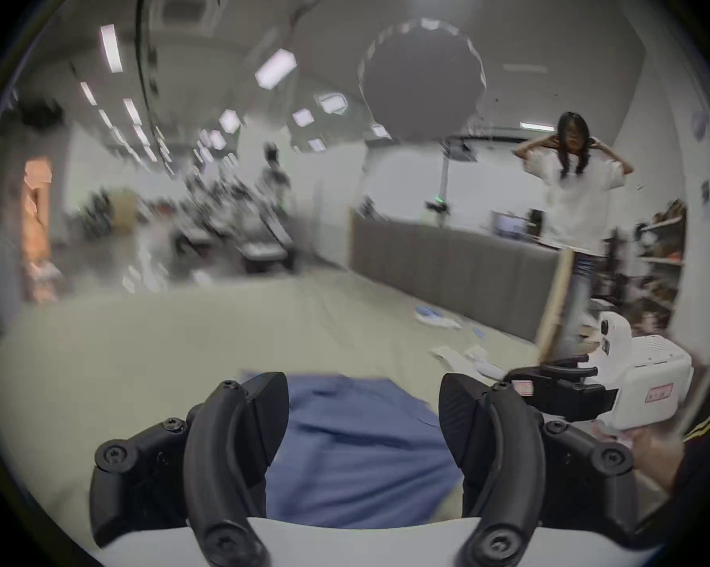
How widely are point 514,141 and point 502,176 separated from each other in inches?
48.28

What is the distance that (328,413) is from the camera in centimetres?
37.1

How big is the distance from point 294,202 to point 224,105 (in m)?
5.45

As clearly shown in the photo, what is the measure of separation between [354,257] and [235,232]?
4302 millimetres

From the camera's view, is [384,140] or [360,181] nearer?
[360,181]

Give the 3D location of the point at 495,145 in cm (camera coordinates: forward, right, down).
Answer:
(513.1, 429.6, -421.3)

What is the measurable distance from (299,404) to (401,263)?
890 millimetres

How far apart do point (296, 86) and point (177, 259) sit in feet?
19.15

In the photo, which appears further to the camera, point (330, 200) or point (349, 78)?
point (349, 78)

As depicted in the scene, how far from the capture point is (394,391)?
44.8 centimetres

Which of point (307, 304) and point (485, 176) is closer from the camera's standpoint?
point (307, 304)

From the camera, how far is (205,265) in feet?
9.25

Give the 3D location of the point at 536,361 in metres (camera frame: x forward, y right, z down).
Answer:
(0.557, 0.598, 0.266)

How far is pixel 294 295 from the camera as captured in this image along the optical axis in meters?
0.93

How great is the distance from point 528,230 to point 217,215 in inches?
331.48

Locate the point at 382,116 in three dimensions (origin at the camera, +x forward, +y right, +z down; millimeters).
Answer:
(1219, 178, -1115)

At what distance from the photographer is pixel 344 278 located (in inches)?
49.70

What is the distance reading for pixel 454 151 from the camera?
19.374ft

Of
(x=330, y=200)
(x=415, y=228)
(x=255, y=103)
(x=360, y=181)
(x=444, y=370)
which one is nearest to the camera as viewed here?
(x=444, y=370)

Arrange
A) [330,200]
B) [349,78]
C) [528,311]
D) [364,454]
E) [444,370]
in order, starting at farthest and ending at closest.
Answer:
1. [349,78]
2. [330,200]
3. [528,311]
4. [444,370]
5. [364,454]

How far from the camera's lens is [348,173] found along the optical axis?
295.7 centimetres

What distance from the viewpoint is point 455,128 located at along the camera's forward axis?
102.0 cm

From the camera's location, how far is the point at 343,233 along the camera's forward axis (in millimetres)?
3221
